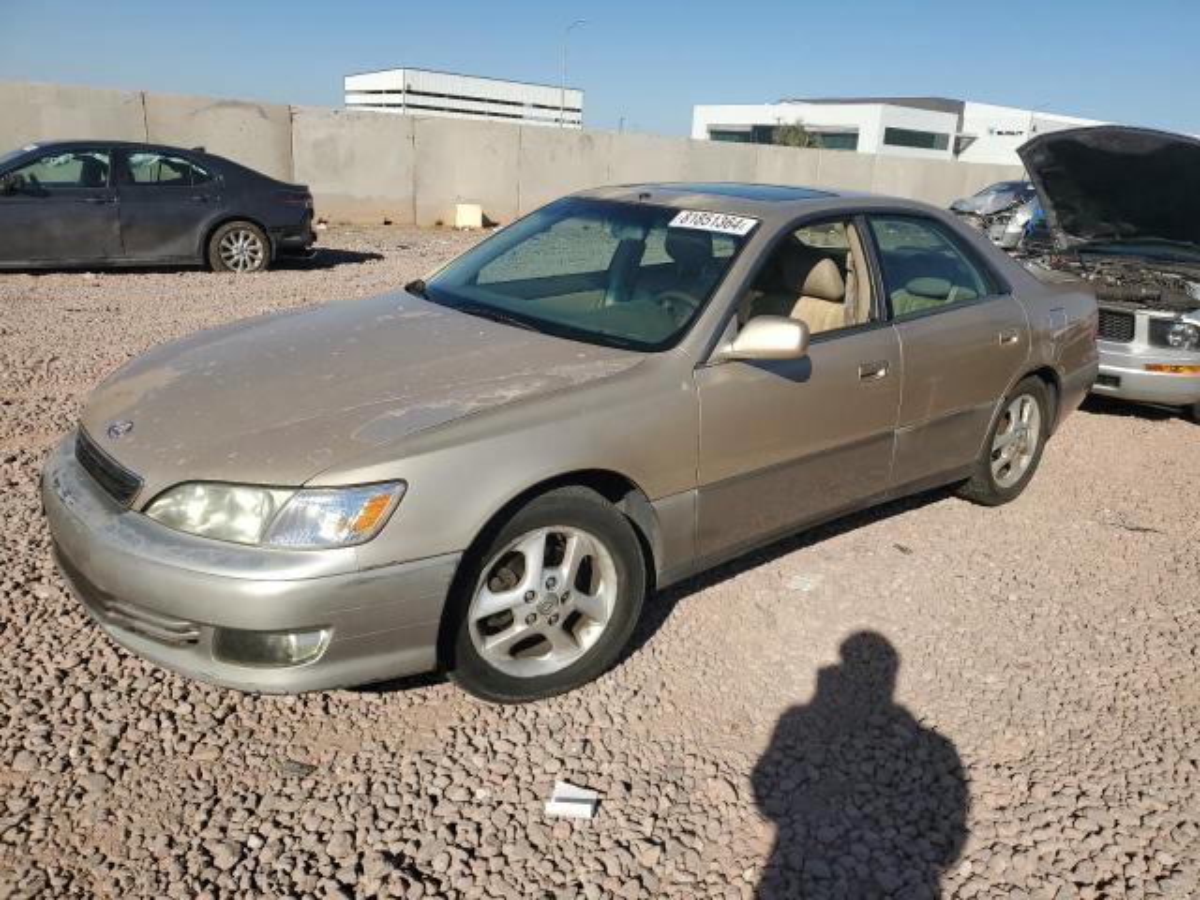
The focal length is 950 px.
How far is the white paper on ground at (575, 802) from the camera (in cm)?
260.2
